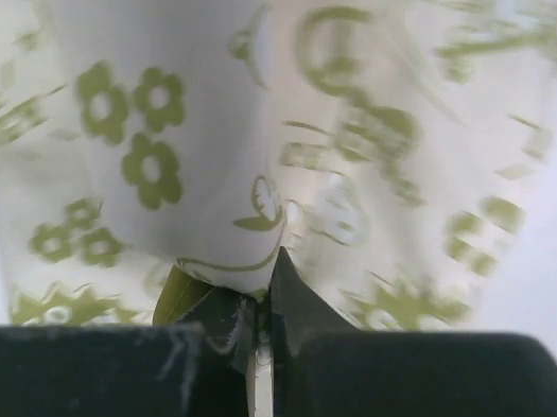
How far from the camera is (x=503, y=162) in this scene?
0.675 feet

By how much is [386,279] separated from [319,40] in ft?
0.388

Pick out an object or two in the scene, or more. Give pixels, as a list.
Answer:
- jacket [194,161]

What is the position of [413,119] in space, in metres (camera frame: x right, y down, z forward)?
(0.061, -0.041, 0.189)

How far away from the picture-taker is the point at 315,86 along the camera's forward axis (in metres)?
0.180

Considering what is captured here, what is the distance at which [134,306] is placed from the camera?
0.585 ft

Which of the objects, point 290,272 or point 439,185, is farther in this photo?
point 439,185

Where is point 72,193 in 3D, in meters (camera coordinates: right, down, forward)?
(-0.086, -0.006, 0.170)

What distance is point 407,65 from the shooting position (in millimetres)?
184

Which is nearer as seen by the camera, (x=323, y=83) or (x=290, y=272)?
(x=290, y=272)

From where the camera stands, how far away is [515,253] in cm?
22.5

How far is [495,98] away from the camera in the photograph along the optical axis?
19.5 cm

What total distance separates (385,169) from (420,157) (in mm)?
17

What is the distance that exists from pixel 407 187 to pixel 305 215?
51 mm

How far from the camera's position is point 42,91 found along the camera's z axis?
0.518ft

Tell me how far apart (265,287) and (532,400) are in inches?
2.99

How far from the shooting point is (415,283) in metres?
0.214

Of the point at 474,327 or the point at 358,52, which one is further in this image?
the point at 474,327
